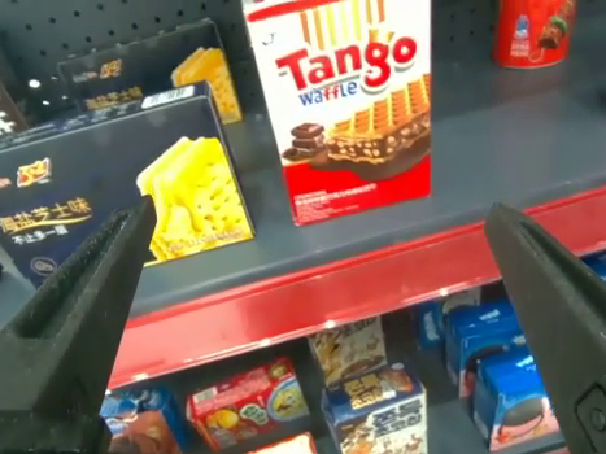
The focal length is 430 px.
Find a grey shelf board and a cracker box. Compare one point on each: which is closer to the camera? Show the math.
Grey shelf board: at (533, 144), depth: about 33.5 cm
Cracker box: at (239, 409), depth: about 58.8 cm
Comparison: 33.5 < 58.8
Closer: grey shelf board
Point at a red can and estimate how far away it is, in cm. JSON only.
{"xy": [533, 33], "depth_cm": 41.8}
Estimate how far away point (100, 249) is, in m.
0.102
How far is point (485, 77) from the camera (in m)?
0.448
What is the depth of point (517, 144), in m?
0.339
